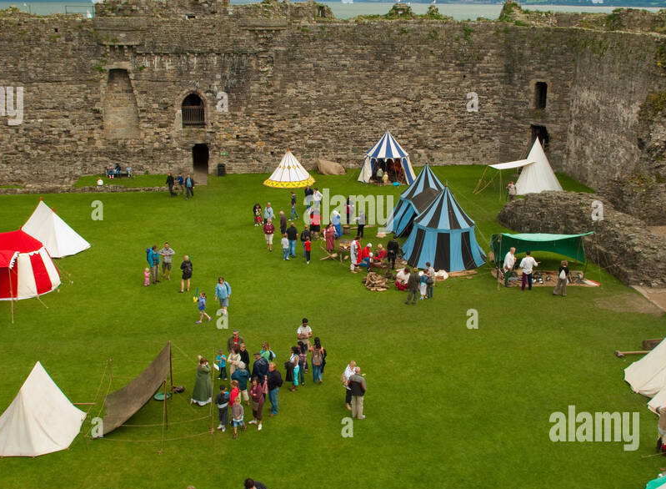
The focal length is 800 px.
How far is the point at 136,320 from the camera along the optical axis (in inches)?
689

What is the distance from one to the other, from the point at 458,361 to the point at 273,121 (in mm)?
16984

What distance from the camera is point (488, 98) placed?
102 ft

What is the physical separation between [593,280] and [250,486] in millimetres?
12223

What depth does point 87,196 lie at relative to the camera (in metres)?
27.5

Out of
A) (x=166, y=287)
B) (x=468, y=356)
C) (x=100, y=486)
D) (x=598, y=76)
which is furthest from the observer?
(x=598, y=76)

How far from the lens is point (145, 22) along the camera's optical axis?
28.7m

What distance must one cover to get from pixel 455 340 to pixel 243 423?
5.17 meters

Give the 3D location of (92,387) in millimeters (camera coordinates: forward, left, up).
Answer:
(14418, 4298, -2553)

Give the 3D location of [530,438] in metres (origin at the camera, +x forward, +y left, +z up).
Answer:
(12.70, -3.14, -3.08)

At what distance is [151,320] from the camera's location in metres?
17.5

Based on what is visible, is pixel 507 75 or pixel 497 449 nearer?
pixel 497 449

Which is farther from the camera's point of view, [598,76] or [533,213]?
[598,76]

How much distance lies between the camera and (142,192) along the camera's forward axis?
28.0 m

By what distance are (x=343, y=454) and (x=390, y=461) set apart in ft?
2.48

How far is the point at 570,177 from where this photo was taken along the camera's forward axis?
29217mm

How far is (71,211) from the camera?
25.7 metres

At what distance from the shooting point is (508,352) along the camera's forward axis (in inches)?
619

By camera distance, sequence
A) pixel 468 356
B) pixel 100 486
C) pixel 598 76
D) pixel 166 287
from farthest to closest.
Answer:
1. pixel 598 76
2. pixel 166 287
3. pixel 468 356
4. pixel 100 486

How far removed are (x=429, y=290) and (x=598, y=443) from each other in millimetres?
6631

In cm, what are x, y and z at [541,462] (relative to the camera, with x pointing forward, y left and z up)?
(1205, -315, -329)

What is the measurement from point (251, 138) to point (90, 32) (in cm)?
672

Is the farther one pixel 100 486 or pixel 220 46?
pixel 220 46
